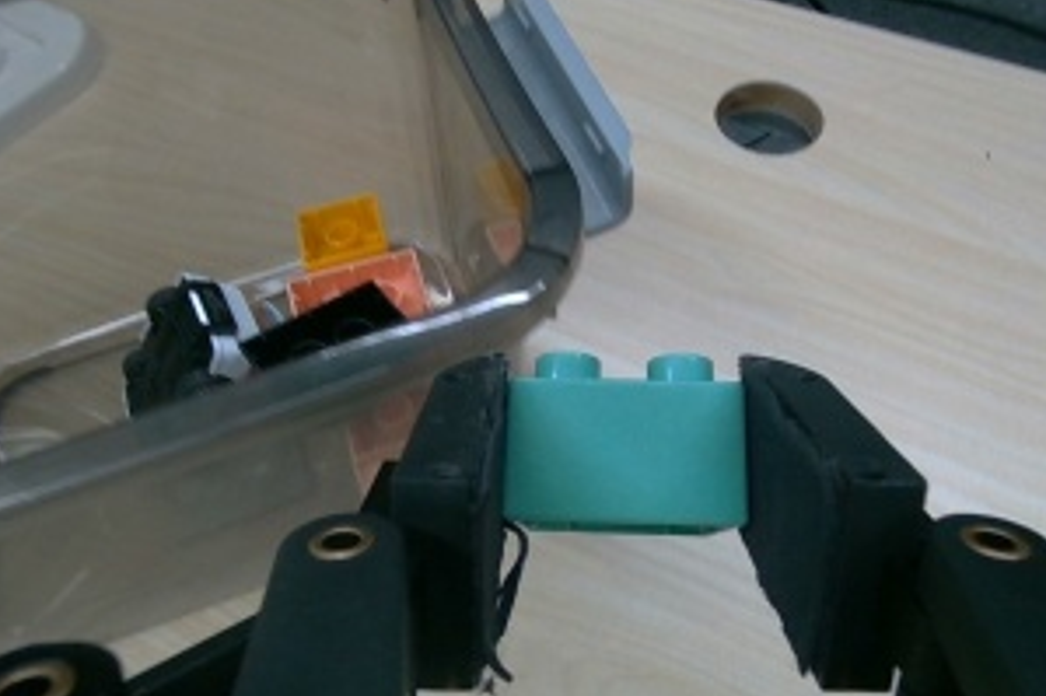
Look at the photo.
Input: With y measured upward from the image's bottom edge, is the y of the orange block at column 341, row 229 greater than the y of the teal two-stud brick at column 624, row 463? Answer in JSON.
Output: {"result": "yes"}
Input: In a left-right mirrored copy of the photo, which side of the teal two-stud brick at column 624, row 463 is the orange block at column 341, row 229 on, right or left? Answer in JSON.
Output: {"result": "right"}
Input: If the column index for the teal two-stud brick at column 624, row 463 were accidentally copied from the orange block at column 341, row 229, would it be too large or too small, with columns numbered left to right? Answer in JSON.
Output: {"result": "too small"}
